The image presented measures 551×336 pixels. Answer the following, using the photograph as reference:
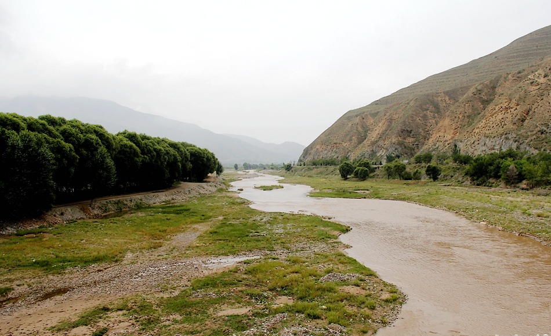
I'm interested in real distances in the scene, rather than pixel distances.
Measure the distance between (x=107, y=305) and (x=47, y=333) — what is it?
258cm

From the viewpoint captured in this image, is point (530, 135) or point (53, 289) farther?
point (530, 135)

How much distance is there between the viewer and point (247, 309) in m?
12.1

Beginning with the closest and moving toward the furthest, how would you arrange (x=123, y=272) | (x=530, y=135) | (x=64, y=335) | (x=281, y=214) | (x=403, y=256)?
1. (x=64, y=335)
2. (x=123, y=272)
3. (x=403, y=256)
4. (x=281, y=214)
5. (x=530, y=135)

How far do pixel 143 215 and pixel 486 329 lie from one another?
119ft

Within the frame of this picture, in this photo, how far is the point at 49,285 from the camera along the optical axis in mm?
15117

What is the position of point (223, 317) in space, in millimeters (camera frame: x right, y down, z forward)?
(-2156, 6202, 11336)

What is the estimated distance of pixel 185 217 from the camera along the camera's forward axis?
1426 inches

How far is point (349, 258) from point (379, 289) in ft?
16.3

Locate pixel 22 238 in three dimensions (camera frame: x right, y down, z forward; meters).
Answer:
(-21.08, 5.83, 22.78)

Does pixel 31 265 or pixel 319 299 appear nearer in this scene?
pixel 319 299

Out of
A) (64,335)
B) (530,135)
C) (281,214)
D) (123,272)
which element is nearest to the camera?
(64,335)

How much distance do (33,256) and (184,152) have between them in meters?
55.0

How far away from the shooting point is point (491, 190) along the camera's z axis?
5556 centimetres

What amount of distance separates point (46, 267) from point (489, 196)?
2282 inches

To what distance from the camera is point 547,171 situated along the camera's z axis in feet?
169

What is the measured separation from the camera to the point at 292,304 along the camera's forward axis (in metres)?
12.6

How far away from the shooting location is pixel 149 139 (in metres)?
59.0

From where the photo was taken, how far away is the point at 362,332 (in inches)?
415

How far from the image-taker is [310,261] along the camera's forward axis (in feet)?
62.3

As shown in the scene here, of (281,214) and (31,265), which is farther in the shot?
(281,214)

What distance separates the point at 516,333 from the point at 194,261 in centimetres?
1753

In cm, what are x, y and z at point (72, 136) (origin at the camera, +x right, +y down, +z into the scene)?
(-2518, -393, 3391)
